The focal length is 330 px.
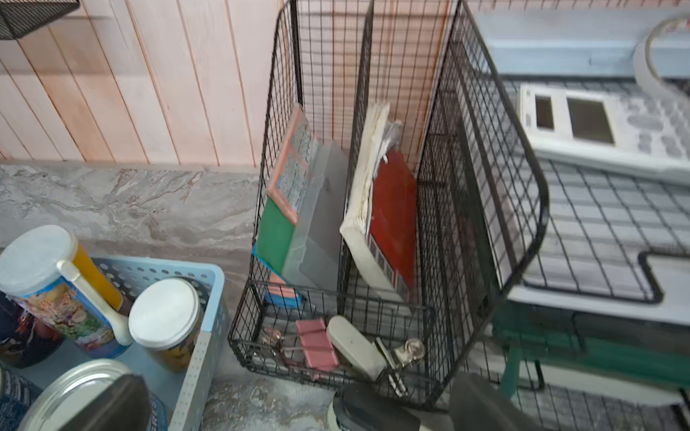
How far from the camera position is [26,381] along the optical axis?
0.26 m

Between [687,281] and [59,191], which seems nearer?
[687,281]

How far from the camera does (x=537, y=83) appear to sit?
31.7cm

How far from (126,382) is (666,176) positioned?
11.57 inches

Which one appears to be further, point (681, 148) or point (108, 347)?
point (108, 347)

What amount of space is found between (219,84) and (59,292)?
34.3cm

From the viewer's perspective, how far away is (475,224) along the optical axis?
250mm

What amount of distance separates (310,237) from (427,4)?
303 mm

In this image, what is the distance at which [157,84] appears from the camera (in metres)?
0.50

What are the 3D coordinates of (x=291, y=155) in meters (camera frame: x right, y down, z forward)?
(-0.067, -0.069, 0.399)

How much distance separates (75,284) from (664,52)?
0.53 m

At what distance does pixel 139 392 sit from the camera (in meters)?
0.08

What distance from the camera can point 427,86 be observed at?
19.08 inches

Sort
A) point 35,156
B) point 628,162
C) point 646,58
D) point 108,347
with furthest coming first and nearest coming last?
point 35,156 > point 108,347 > point 646,58 > point 628,162

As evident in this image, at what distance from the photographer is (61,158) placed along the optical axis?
0.61 m

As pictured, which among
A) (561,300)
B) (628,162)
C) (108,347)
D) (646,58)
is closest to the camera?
(561,300)

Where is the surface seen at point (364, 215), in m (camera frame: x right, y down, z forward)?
(0.015, -0.001, 0.311)

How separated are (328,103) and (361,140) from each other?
0.463 ft

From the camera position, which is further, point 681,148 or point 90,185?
point 90,185

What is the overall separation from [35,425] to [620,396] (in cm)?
46.8

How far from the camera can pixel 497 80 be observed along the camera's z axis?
0.760ft

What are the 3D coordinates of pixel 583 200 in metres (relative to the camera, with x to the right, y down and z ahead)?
(0.143, -0.009, 0.224)

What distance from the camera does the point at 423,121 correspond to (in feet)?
1.70
